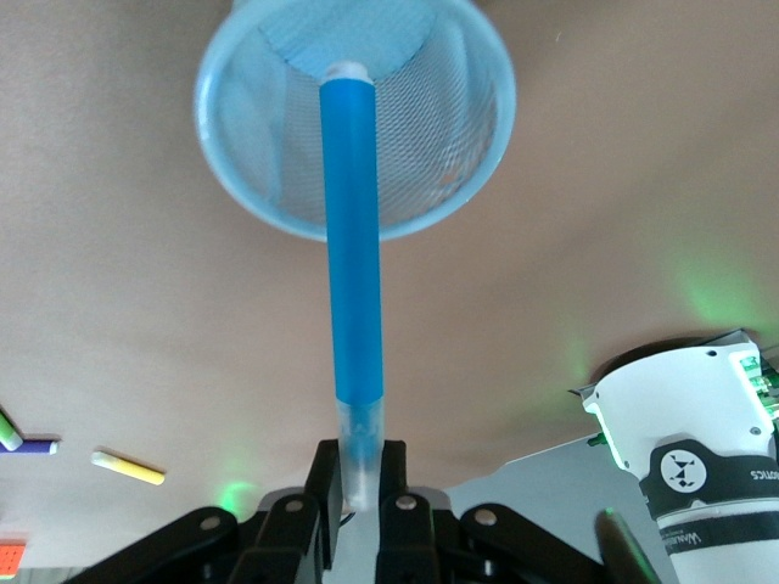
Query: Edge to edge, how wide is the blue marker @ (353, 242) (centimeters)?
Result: Approximately 1.4 centimeters
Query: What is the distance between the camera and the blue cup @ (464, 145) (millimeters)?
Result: Approximately 161 millimeters
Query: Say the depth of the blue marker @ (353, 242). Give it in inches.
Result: Approximately 5.1 inches
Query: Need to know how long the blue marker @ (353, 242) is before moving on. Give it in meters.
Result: Approximately 0.133 meters
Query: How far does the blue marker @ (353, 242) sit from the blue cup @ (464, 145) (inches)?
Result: Approximately 2.4 inches
